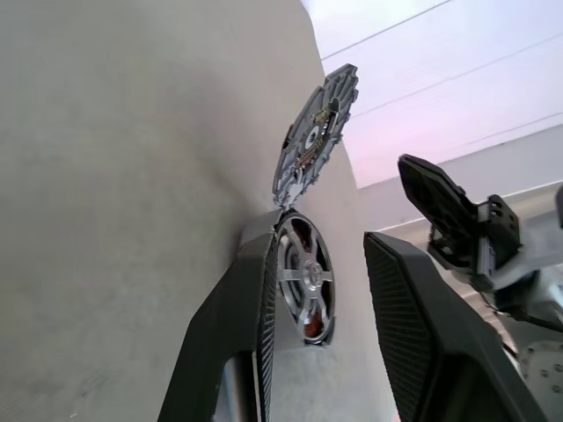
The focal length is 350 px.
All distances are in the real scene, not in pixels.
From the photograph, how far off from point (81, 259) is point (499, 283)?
0.859 feet

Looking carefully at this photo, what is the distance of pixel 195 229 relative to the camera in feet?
0.567

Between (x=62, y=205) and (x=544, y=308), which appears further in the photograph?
(x=544, y=308)

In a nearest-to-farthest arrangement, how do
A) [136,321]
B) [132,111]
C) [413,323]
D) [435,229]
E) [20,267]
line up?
[413,323] < [20,267] < [136,321] < [132,111] < [435,229]

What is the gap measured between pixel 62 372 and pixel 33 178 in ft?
0.193

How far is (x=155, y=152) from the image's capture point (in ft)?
0.538

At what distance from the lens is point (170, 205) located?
0.161 metres

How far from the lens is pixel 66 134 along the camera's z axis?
0.403ft

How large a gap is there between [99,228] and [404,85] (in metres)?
0.919

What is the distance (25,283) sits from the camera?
0.313ft

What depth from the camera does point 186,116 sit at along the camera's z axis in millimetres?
198

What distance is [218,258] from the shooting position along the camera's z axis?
18.2 cm

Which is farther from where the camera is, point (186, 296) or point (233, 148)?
point (233, 148)

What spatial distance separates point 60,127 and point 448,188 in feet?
0.776

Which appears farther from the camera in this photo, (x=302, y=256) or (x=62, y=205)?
(x=302, y=256)

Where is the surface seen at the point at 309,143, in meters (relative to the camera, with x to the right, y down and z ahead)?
(0.016, -0.042, 0.203)

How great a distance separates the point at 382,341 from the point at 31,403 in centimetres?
9.1

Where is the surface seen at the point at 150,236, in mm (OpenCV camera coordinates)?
(-54, 9, 143)

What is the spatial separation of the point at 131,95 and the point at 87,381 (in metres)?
0.121

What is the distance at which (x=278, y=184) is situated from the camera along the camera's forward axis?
0.214m

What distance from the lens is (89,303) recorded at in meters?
0.110

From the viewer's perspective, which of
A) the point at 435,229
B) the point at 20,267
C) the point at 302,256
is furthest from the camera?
the point at 435,229

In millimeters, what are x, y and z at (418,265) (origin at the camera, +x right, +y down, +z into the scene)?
(30, 11, 77)
